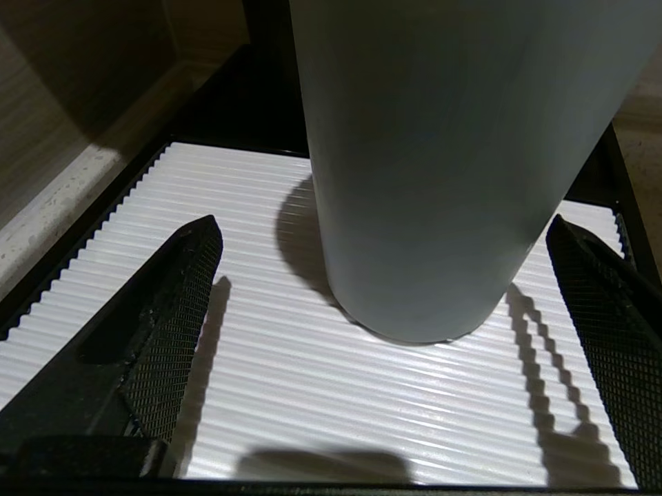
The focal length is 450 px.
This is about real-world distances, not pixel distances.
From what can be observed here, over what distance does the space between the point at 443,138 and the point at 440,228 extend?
0.024m

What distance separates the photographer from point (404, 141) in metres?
0.081

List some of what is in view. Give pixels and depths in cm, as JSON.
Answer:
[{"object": "grey cup", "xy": [452, 165], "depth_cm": 8.3}]

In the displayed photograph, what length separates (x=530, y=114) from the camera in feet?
0.243

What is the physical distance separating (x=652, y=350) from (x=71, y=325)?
0.153 meters

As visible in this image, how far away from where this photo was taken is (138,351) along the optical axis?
0.255ft

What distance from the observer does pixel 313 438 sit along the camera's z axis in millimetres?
116

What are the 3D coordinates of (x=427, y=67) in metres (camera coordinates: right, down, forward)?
(0.015, -0.028, 0.069)

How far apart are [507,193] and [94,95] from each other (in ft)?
0.789

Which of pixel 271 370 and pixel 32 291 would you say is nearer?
pixel 271 370

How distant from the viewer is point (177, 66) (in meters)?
0.317

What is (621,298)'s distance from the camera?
8.8 cm

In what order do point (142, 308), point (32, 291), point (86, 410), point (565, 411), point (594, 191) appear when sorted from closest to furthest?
point (86, 410)
point (142, 308)
point (565, 411)
point (32, 291)
point (594, 191)

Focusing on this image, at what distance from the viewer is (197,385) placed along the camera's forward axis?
127 mm

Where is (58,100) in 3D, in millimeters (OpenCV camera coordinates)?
(-134, -73, 226)

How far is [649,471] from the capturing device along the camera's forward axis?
7.5 cm

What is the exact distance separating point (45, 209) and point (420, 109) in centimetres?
21.0

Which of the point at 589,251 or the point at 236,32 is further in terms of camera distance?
the point at 236,32
